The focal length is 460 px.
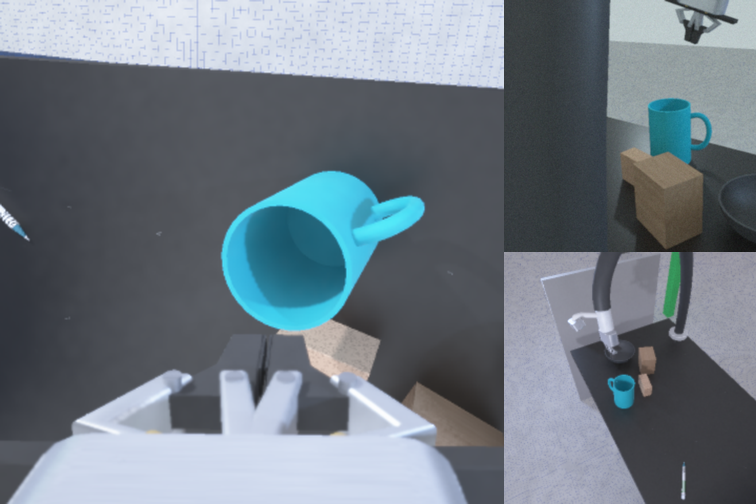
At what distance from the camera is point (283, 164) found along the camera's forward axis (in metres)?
0.348

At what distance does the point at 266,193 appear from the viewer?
1.183 ft

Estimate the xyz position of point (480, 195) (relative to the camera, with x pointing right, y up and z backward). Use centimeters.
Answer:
(15.4, 3.8, -29.7)

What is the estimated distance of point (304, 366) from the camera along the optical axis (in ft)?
0.398

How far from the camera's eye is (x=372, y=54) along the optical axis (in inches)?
35.05

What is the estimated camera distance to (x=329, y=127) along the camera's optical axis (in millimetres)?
325

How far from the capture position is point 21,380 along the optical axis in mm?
552

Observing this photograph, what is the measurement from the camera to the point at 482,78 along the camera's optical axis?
822mm

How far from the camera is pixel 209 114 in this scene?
1.182 feet

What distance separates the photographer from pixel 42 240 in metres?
0.472
